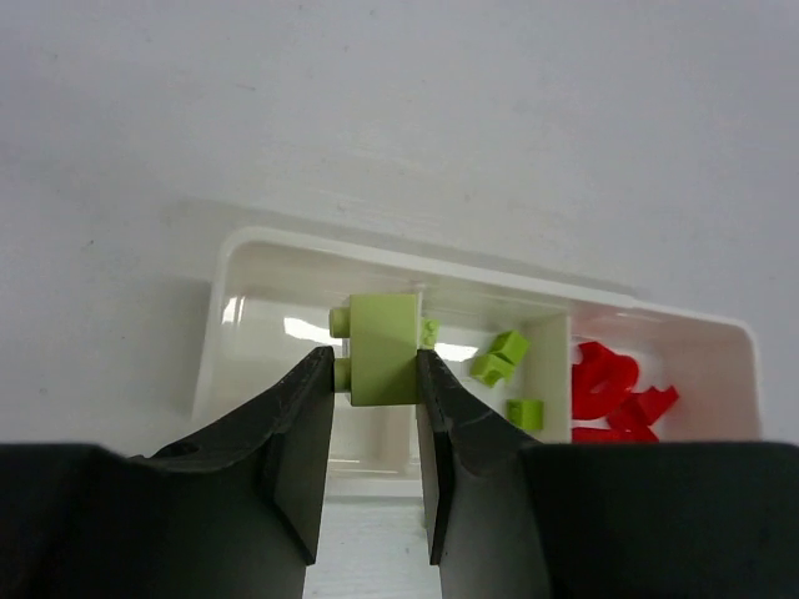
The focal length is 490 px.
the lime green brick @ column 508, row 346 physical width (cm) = 1.8
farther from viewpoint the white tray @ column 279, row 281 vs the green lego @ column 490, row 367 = green lego
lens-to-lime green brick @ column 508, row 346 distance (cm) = 26.7
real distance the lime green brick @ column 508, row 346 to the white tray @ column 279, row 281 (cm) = 12.7
